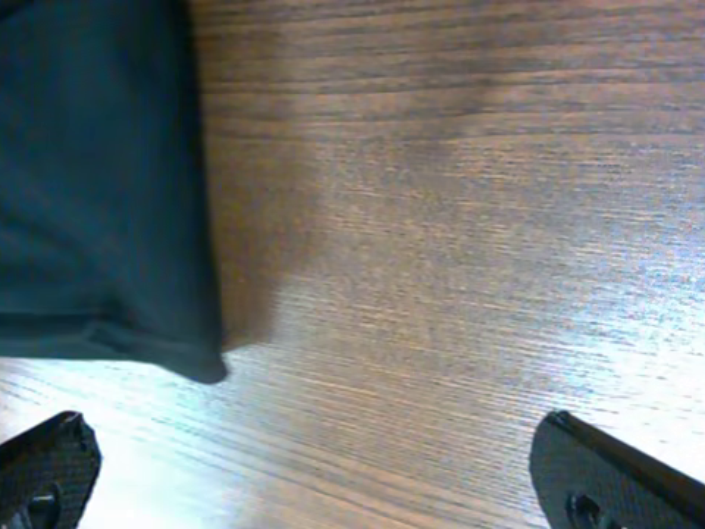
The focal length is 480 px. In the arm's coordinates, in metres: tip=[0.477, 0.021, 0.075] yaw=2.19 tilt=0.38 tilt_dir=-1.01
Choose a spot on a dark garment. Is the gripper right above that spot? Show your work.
Dark garment: pixel (30, 252)
Going straight down, the gripper lands at: (400, 276)
Offset right in the image ≈ -0.169 m
Offset up in the image ≈ -0.013 m, ignoring height (the point only appears above the landing spot because of the viewpoint)
Image right, in the arm's axes = (cos(yaw), sin(yaw)) = (cos(2.19), sin(2.19)) = (-0.580, 0.814)
Image up, in the arm's axes = (-sin(yaw), cos(yaw)) = (-0.814, -0.580)
Move = offset right × image right + offset up × image up = -0.169 × (-0.580, 0.814) + (-0.013) × (-0.814, -0.580) = (0.109, -0.130) m
New position = tip + move = (0.477, 0.021) + (0.109, -0.130) = (0.586, -0.109) m
Length of the move = √(0.109² + (-0.130)²) = 0.170 m
Lined up (within 0.02 m)? 0.170 ≥ 0.02, so no
